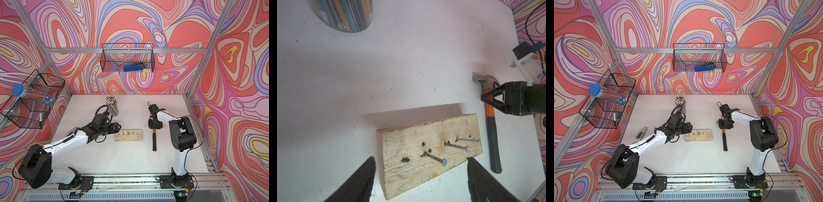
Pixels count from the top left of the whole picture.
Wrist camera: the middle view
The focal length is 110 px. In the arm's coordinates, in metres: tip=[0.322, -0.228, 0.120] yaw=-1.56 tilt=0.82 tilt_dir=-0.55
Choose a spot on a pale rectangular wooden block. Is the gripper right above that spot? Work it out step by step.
Pale rectangular wooden block: at (406, 139)
Where the gripper would land: (394, 148)
Offset right in the picture ≈ 0.016 m
Offset up in the picture ≈ 0.009 m
Picture right, in the arm's axes = (cos(yaw), sin(yaw)) = (cos(-1.56), sin(-1.56)) = (0.011, -1.000)
Picture up, in the arm's axes = (-sin(yaw), cos(yaw)) = (1.000, 0.011)
Move = offset right * picture right + offset up * picture up = 0.016 * (0.011, -1.000) + 0.009 * (1.000, 0.011) = (0.009, -0.016) m
Target = tip + move = (0.322, -0.228) + (0.009, -0.016) = (0.331, -0.244) m
Length of the move = sqrt(0.009^2 + (-0.016)^2) = 0.018 m
Lined up (within 0.02 m)? 0.018 < 0.02, so yes
